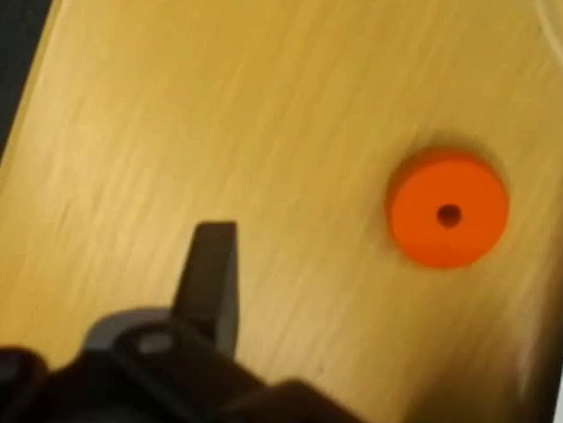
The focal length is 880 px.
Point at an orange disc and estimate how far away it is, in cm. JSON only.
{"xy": [448, 201], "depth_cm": 26.4}
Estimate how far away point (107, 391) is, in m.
0.111
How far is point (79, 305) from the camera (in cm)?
28.5
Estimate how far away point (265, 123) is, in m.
0.267
